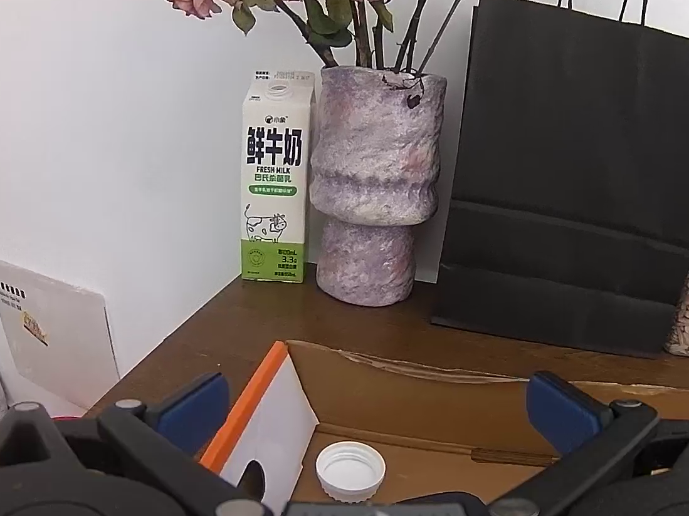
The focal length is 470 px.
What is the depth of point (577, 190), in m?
0.407
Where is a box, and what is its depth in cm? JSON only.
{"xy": [446, 430], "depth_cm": 29.9}
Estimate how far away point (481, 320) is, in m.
0.464
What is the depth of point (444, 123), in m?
0.493
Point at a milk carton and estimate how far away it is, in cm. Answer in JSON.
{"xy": [279, 99], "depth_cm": 45.8}
